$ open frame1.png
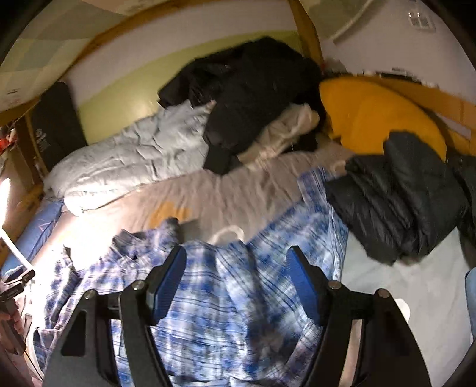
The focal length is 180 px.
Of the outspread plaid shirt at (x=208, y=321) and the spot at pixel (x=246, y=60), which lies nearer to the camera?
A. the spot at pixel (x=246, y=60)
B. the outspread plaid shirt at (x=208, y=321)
B. the outspread plaid shirt at (x=208, y=321)
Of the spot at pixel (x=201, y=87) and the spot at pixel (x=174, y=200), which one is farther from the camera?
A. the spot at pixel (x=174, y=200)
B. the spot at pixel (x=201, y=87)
B. the spot at pixel (x=201, y=87)
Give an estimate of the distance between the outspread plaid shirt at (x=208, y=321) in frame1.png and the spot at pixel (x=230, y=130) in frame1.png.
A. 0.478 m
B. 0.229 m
A. 0.478 m
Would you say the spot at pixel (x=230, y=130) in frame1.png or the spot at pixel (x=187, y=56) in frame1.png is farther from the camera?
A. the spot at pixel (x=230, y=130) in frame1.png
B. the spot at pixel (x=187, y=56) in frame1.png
B. the spot at pixel (x=187, y=56) in frame1.png
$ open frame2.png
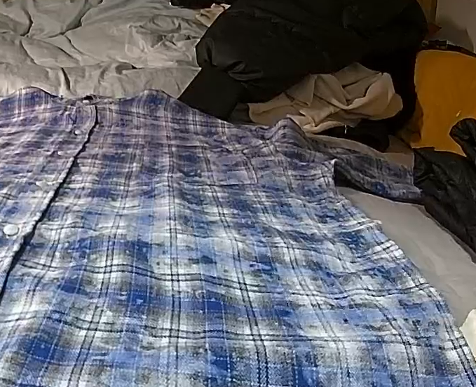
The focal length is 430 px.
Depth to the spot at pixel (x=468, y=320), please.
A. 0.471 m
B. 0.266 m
B. 0.266 m
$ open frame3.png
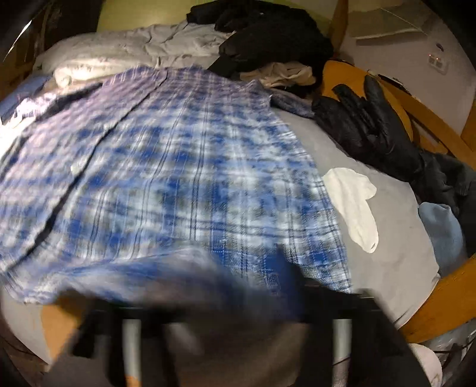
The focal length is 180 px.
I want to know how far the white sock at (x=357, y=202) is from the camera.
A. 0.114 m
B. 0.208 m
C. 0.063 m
B. 0.208 m
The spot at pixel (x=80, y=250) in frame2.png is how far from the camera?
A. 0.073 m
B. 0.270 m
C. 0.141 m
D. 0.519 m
B. 0.270 m
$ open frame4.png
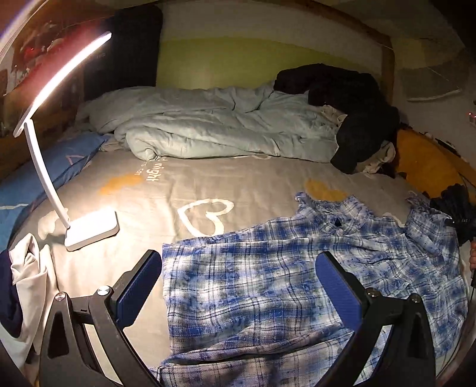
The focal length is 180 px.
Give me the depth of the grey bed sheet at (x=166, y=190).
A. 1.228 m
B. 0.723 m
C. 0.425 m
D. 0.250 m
C. 0.425 m
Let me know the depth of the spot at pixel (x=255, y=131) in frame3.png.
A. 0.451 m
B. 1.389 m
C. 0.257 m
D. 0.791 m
C. 0.257 m
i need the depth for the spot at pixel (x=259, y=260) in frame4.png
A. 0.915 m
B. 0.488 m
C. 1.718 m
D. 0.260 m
D. 0.260 m
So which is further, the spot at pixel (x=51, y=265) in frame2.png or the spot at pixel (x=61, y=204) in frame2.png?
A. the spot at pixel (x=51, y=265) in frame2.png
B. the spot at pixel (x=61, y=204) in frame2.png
B. the spot at pixel (x=61, y=204) in frame2.png
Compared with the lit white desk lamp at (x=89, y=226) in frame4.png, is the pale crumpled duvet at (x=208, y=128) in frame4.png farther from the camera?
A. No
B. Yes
B. Yes
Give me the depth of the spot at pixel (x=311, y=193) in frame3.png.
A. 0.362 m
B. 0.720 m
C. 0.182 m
C. 0.182 m
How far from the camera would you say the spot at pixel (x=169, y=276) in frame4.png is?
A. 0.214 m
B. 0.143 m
A. 0.214 m
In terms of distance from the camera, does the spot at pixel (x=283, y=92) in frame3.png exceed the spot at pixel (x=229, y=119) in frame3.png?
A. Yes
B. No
A. Yes
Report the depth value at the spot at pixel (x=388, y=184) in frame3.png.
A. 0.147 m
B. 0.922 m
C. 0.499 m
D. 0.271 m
D. 0.271 m
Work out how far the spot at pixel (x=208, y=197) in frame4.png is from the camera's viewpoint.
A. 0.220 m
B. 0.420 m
B. 0.420 m
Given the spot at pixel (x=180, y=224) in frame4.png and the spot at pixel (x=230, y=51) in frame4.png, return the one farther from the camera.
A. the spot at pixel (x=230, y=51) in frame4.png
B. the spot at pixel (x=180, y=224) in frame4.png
A. the spot at pixel (x=230, y=51) in frame4.png
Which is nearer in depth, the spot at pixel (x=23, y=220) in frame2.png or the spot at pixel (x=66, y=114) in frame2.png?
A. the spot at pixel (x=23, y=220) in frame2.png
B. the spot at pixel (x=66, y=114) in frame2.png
A. the spot at pixel (x=23, y=220) in frame2.png
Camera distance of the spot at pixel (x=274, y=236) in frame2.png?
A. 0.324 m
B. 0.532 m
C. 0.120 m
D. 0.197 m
A. 0.324 m
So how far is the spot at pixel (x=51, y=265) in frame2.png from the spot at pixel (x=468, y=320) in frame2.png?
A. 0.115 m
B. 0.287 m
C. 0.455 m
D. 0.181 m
B. 0.287 m
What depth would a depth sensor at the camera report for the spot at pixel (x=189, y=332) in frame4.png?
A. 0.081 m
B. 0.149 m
B. 0.149 m
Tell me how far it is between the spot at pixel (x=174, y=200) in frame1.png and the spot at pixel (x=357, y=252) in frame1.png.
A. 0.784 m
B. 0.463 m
B. 0.463 m
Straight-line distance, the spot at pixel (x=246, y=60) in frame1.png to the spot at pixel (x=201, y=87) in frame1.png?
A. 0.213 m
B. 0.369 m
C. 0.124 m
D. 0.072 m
A. 0.213 m
